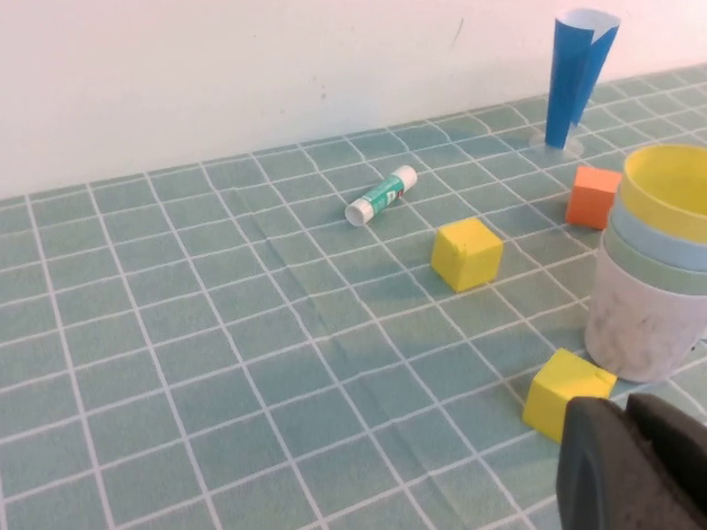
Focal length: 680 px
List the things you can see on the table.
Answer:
Yellow blocks, orange block, stacked cups, glue stick-like tube, blue object
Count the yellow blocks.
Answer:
Two
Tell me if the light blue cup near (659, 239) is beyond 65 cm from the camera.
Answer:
no
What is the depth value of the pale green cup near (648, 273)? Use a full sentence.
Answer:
The pale green cup near (648, 273) appears at a camera distance of 36.9 cm.
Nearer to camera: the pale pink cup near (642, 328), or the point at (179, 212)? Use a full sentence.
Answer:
The pale pink cup near (642, 328) and the point at (179, 212) differ in depth, and the closer of them is the pale pink cup near (642, 328).
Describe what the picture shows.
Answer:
A green surface with a white grid holds colored blocks, a stack of pastel cups, a small white and green tube and an upright blue object, with part of a dark gripper at the lower right.
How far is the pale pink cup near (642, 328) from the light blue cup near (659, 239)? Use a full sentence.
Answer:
From the pale pink cup near (642, 328) to the light blue cup near (659, 239) it is 6.2 cm.
